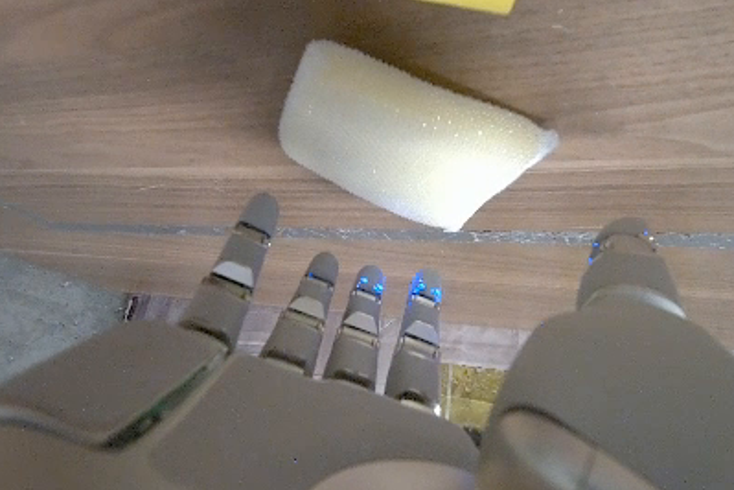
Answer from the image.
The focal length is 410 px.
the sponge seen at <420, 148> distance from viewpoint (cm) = 16.5
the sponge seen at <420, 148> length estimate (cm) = 9.7
